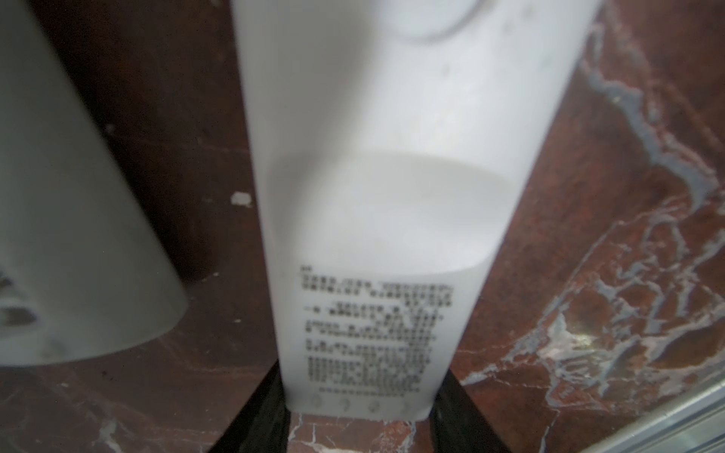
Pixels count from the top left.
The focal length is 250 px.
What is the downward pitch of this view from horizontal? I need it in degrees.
59°
